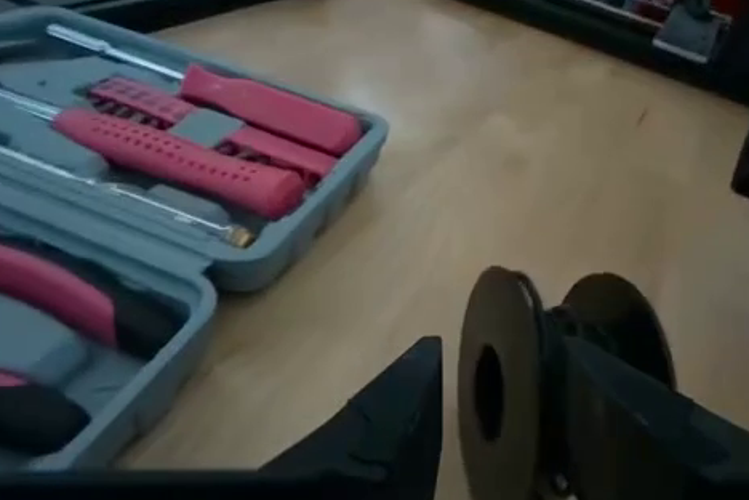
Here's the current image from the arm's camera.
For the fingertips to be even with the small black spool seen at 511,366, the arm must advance 0.011m.
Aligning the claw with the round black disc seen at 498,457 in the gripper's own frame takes 0.001m right and 0.033m down.
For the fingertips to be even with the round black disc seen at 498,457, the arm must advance 0.009m.
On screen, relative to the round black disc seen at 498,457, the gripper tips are higher.
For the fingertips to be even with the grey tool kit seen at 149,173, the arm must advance 0.107m.
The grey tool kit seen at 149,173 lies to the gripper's left.
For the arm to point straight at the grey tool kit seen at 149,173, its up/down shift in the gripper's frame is 0.021m up.
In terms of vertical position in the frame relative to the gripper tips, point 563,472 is further down.
